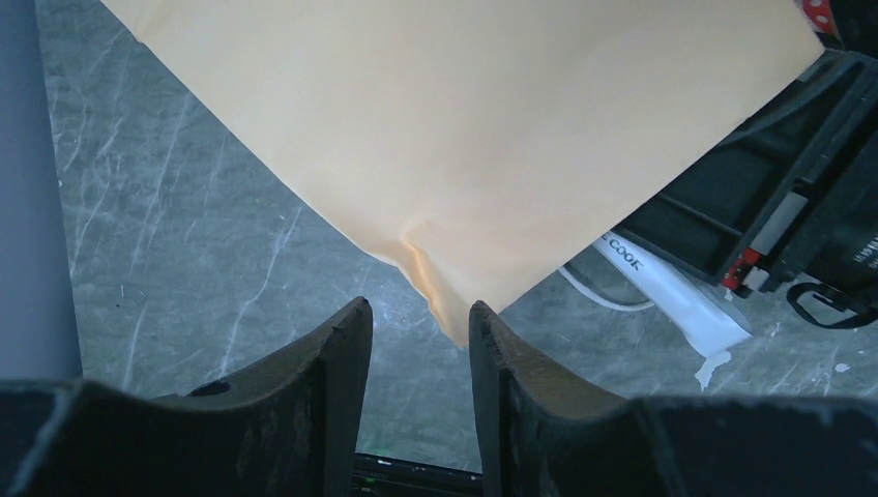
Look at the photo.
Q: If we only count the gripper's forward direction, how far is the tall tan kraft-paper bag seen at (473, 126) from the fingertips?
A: 4 in
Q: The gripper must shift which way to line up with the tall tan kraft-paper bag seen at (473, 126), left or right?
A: right
